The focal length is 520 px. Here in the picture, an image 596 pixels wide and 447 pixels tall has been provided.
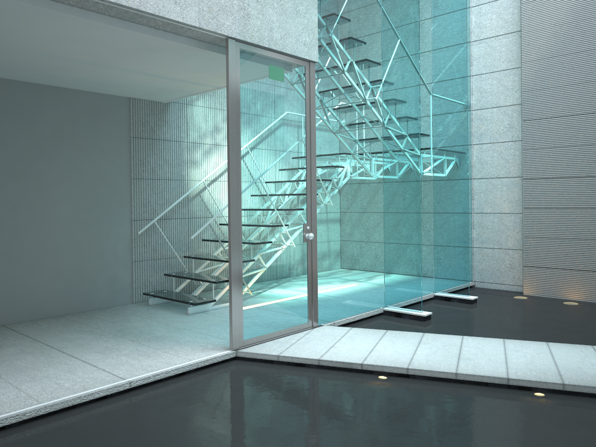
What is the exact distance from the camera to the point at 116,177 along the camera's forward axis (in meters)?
4.91

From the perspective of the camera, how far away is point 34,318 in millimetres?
4351

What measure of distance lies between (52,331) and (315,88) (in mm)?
2754

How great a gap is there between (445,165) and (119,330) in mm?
3460

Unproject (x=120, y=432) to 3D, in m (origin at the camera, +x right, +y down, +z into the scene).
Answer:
(-0.80, 1.02, 2.33)

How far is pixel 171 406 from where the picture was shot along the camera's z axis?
8.58 ft

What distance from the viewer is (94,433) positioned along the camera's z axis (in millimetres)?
2315

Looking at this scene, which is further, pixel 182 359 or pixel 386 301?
pixel 386 301

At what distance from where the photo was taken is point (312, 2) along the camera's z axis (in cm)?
394

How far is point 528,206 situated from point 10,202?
16.3 ft

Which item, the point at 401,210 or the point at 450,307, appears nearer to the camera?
the point at 401,210

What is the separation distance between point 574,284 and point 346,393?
3.51 metres

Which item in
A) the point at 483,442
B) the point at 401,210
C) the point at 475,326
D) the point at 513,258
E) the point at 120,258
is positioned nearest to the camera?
the point at 483,442

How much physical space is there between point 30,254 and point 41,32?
2.04 m

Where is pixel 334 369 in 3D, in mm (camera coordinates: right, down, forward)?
(222, 1004, 3153)

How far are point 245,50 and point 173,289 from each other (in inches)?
112

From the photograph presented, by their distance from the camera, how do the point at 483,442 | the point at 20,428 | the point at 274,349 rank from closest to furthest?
the point at 483,442, the point at 20,428, the point at 274,349

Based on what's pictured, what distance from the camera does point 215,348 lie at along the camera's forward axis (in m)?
3.44

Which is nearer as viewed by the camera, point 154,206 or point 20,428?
point 20,428

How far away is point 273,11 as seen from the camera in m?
3.63

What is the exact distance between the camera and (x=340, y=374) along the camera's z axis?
3068mm

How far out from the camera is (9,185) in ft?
13.8

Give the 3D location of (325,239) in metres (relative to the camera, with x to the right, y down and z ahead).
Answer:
(0.22, 0.27, 4.09)
